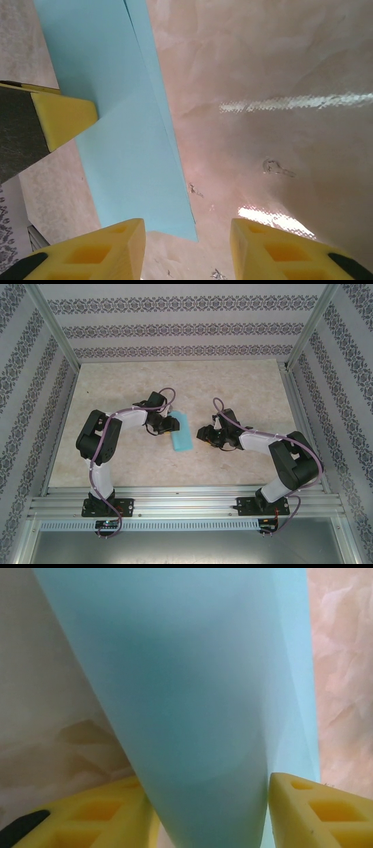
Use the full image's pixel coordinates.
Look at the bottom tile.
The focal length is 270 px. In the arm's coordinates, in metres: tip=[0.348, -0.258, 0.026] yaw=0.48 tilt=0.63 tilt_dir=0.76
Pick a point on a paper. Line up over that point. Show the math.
Paper: at (191, 657)
Where the gripper would land: (199, 769)
Gap right in the image ≈ -0.005 m
Gap up in the image ≈ 0.044 m
Image right, in the arm's axes = (cos(yaw), sin(yaw)) = (cos(0.48), sin(0.48)) = (0.887, 0.462)
Image up, in the arm's axes = (-sin(yaw), cos(yaw)) = (-0.462, 0.887)
Move = gap right × image right + gap up × image up = -0.005 × (0.887, 0.462) + 0.044 × (-0.462, 0.887) = (-0.025, 0.037) m
New position = tip + move = (0.348, -0.258) + (-0.025, 0.037) = (0.323, -0.221) m
Length of the move = √((-0.025)² + 0.037²) = 0.045 m
Lined up to begin with (within 0.02 m)? 0.045 ≥ 0.02, so no
